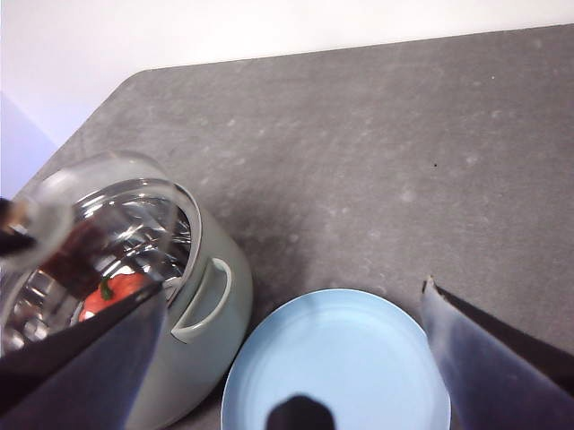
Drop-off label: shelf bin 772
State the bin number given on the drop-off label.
Bin 772
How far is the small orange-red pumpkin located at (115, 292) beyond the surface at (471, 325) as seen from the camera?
0.315 m
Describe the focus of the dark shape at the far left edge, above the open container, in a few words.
Blurry and out of focus
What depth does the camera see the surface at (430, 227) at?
0.446 m
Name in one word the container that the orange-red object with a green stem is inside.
Pot
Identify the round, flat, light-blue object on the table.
A plate
